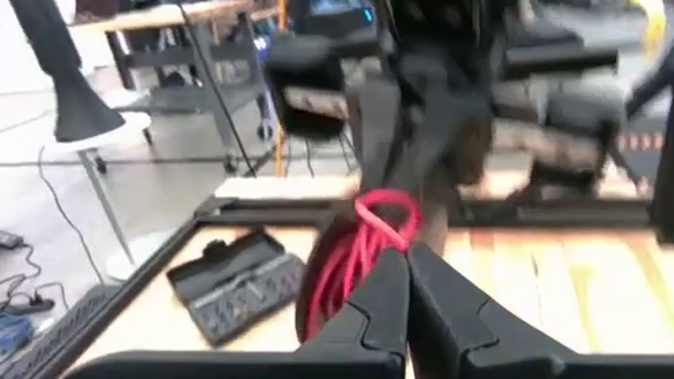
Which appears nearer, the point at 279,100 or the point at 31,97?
the point at 279,100

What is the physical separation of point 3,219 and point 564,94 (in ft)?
11.497

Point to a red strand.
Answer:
(322, 284)

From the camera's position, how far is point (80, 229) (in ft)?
8.640

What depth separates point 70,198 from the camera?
306.1cm

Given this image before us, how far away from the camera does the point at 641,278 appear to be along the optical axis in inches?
20.27

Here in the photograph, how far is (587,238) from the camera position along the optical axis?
1.973 ft

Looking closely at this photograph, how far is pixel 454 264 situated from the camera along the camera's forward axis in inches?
23.77

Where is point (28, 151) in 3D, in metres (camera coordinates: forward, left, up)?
(3.829, 2.576, 0.323)

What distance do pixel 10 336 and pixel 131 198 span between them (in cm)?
117.2

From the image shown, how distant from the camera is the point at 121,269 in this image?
2188 millimetres

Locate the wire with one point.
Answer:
(386,215)

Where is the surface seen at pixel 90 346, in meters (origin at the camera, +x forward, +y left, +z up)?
(0.584, 0.316, -0.202)

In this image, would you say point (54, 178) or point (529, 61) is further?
point (54, 178)

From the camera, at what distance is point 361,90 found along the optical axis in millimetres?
214

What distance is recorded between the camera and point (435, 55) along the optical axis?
0.686 feet

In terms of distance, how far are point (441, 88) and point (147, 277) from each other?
0.615m

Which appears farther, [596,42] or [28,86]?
[28,86]

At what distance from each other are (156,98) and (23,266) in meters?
1.539
